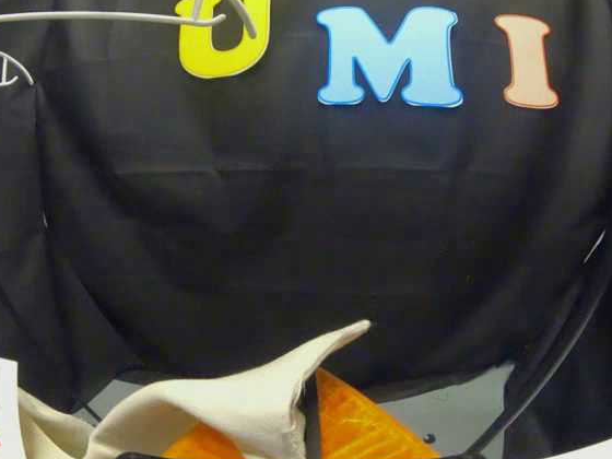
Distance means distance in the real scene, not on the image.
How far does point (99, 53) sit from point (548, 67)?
46.96 inches

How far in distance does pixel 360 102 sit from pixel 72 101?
81.8cm

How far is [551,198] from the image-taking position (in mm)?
745

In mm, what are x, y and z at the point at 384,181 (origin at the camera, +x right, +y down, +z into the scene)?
(179, -122, 778)

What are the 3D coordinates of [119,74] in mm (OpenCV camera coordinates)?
(-500, -468, 755)

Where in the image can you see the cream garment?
[212, 411]

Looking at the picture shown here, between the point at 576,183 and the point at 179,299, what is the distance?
3.777 feet

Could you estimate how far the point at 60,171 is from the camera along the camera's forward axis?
86.1cm

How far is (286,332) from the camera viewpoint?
948mm

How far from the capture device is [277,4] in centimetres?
66.0

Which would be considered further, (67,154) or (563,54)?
(67,154)

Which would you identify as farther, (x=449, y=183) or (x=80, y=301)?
(x=80, y=301)

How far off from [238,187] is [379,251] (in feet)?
1.259

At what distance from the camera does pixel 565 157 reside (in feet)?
2.271

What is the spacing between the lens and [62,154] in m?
0.845

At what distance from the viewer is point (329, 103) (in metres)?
0.730

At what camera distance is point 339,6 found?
2.115 ft

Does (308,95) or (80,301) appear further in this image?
(80,301)
